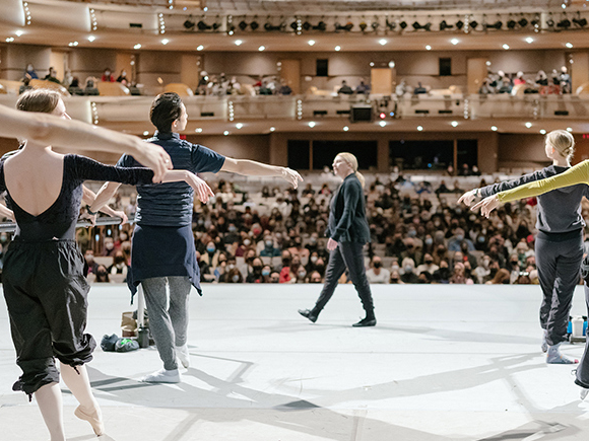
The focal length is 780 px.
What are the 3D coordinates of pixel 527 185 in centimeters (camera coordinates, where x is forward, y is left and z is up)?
(371, -112, 17)

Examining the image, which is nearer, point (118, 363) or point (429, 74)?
point (118, 363)

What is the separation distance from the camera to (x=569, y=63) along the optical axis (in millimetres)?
26666

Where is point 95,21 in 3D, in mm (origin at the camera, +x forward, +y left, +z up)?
(24016, 5977, 6007)

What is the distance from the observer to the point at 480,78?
27632mm

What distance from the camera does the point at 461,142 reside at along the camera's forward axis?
27.6 m

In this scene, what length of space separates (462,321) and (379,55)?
22.1m

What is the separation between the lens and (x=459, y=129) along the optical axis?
85.3 ft

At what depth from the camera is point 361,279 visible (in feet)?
22.4

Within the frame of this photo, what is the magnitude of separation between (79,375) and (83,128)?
1.67 m

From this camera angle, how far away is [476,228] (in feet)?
51.9

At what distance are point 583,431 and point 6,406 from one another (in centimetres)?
293

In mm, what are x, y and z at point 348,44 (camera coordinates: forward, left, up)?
(26161, -1826, 5907)

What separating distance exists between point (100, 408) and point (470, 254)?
34.5 ft

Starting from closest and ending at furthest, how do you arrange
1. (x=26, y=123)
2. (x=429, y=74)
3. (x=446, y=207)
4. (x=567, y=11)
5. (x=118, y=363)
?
(x=26, y=123) < (x=118, y=363) < (x=446, y=207) < (x=567, y=11) < (x=429, y=74)

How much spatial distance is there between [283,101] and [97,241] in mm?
11855

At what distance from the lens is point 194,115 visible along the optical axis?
971 inches

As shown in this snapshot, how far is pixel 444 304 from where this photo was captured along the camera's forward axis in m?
8.16

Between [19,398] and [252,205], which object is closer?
[19,398]

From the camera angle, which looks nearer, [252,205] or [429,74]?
[252,205]

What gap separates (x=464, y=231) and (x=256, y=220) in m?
4.23

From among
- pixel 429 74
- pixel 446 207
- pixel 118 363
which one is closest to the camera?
pixel 118 363

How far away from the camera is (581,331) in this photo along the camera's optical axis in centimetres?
608
